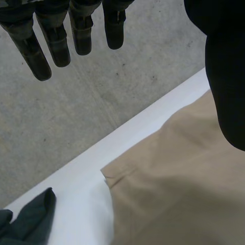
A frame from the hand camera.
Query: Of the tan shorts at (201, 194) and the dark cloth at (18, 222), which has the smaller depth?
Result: The tan shorts is closer to the camera.
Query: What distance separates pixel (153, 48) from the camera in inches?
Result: Roughly 27.9 inches.
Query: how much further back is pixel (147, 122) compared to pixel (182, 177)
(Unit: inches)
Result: Depth difference is 11.8 inches.
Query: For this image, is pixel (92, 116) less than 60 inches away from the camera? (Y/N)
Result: Y
